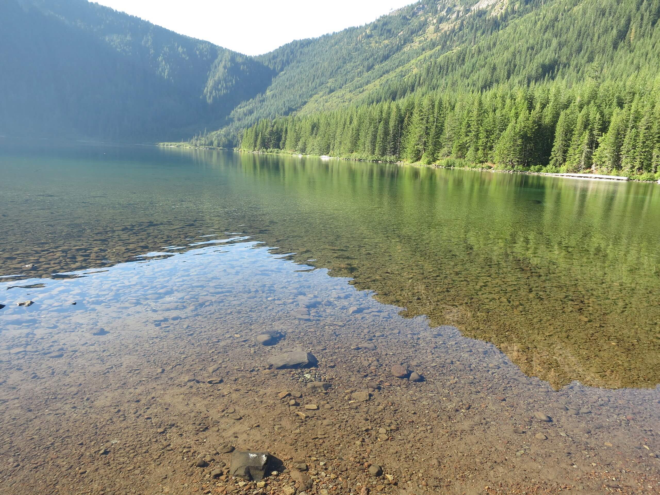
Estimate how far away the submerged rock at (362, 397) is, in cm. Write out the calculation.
Edges: (351, 396), (370, 395)
Actual size ≈ 38.7 cm
Apparent size = √((370 - 351)² + (396 - 395)²) = 19 px
Focal length ≈ 380 px
Distance from the camera = focal length · actual size / apparent size = 380 · 38.7 / 19 = 774.0 cm
